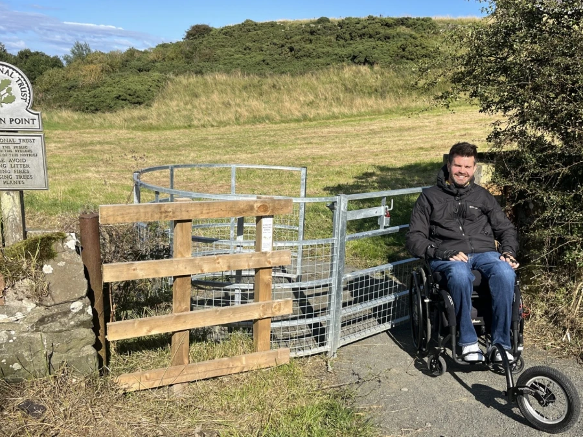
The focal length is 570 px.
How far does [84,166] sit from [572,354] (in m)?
14.2

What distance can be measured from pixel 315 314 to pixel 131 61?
138 ft

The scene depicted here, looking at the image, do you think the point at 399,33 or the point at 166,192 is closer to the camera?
the point at 166,192

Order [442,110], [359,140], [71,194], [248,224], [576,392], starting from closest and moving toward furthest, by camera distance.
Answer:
[576,392], [248,224], [71,194], [359,140], [442,110]

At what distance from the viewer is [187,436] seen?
3.49 meters

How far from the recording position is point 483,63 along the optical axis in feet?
18.4

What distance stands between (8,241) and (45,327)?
59cm

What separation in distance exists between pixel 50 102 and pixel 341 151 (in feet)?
64.6

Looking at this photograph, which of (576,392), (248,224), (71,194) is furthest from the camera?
(71,194)

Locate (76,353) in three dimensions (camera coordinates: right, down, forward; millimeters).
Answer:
(-1353, 852, 3696)

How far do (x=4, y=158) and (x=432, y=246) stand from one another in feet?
9.64

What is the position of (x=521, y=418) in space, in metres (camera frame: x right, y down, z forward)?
(1.53, 1.33, 3.69)

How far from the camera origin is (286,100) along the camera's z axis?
96.1 ft

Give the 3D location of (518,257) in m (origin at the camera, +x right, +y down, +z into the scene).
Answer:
(2.29, 0.40, 5.61)

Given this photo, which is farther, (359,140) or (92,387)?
(359,140)

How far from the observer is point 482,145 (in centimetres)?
1534

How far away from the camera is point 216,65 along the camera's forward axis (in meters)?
39.3

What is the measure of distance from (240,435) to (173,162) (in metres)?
14.0

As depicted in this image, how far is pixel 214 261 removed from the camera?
3849 millimetres

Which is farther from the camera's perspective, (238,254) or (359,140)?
(359,140)

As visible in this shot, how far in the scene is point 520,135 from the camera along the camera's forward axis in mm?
5144

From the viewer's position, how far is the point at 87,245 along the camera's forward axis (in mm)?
3775

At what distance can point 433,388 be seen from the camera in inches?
165
